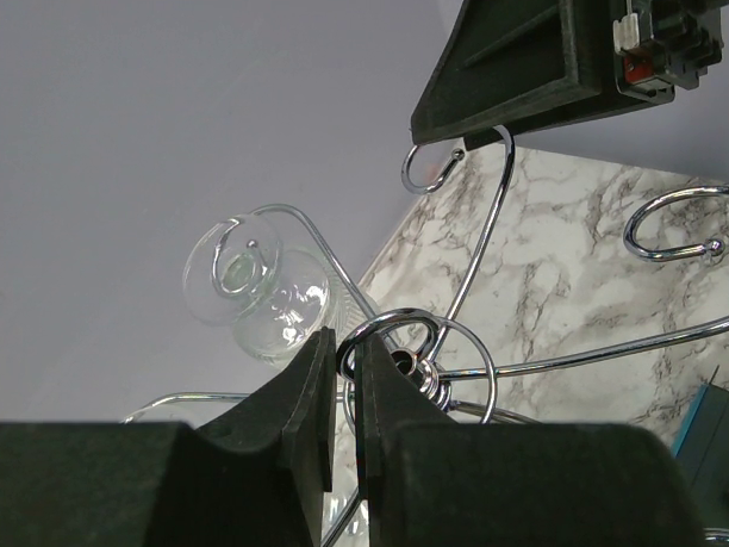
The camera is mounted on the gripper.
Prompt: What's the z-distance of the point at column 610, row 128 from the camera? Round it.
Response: 58 centimetres

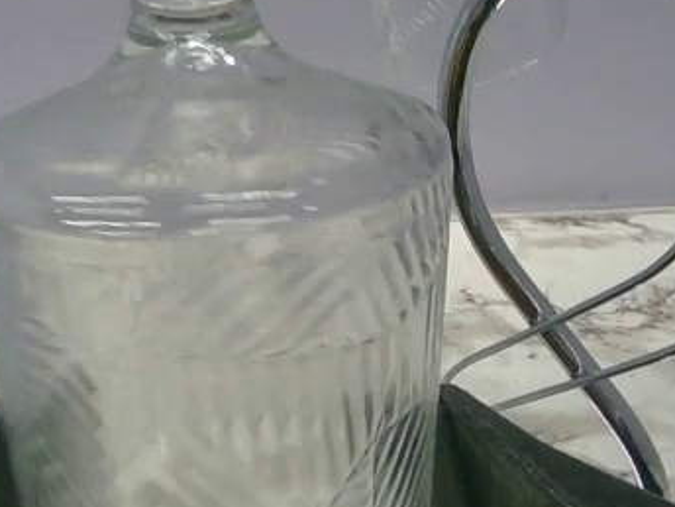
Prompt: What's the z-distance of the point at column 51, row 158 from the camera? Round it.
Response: 8 centimetres

